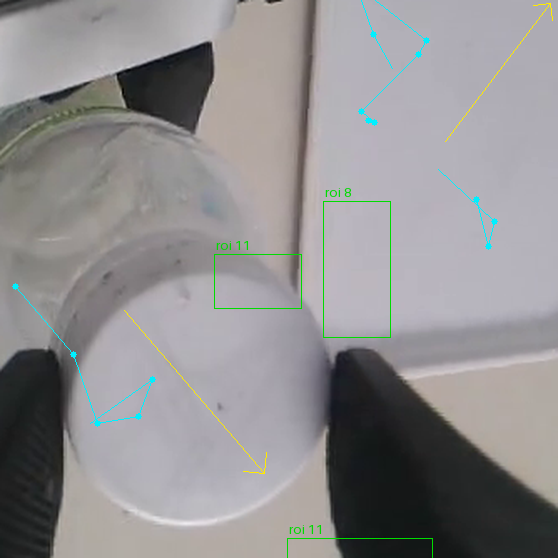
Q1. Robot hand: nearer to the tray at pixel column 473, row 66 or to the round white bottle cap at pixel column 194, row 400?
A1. round white bottle cap

